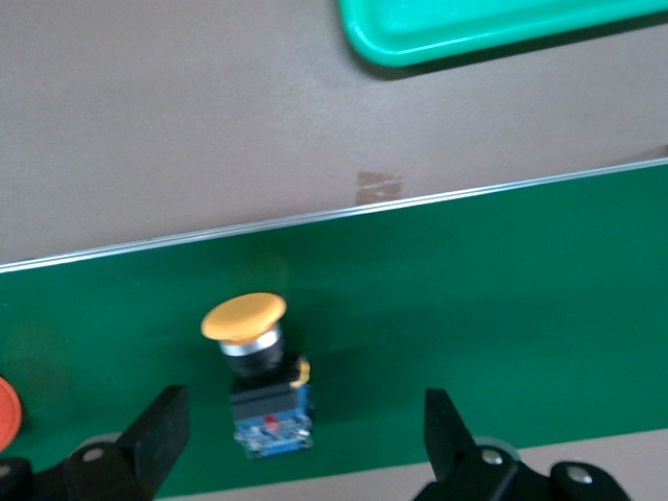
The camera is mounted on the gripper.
Measured from the camera, is the point at [426, 422] farther than the point at [422, 328]?
No.
Depth to the point at [95, 430], please. Answer in centimeters. Digits only.
22.4
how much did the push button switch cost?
I can't tell what the switch cost from a photo.
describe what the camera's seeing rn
A push-button switch with a yellow mushroom head and a blue base lies on a green strip that looks like a conveyor belt, with a round red-orange object at the left edge, part of a green plastic tray at the top, and two black gripper fingers at the bottom.
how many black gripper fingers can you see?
There are two black gripper fingers in view.
